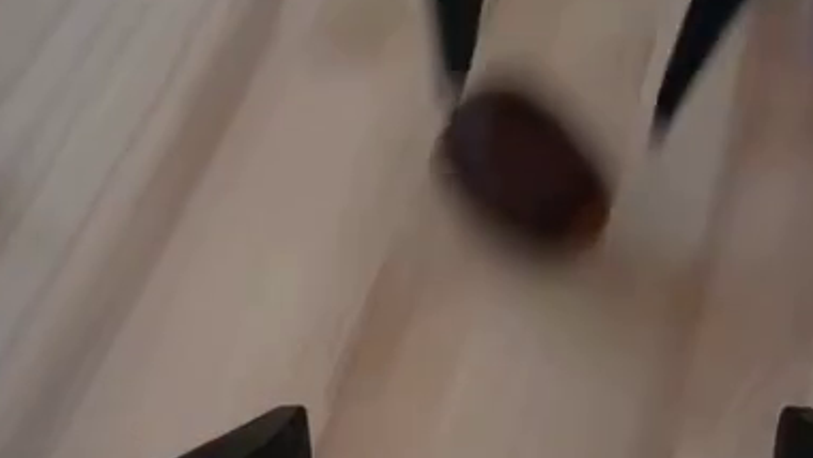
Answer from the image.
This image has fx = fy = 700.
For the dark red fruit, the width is 48 millimetres.
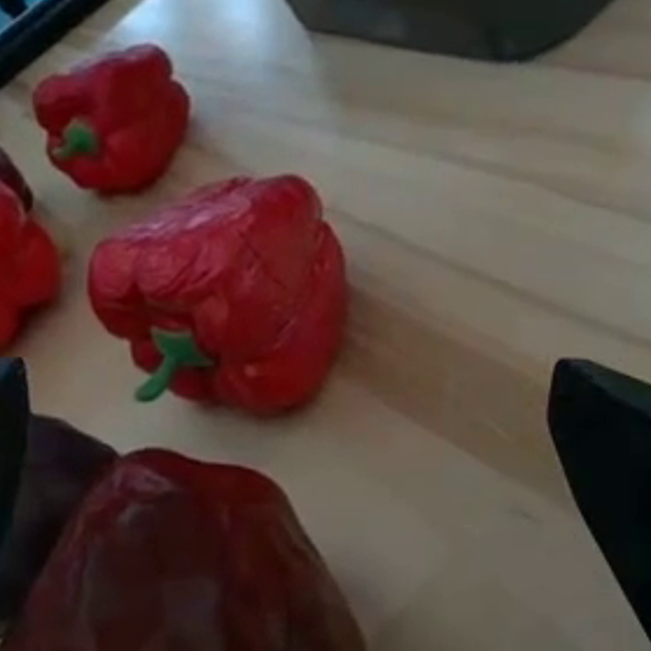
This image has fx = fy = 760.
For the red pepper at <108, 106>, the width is 75 millimetres.
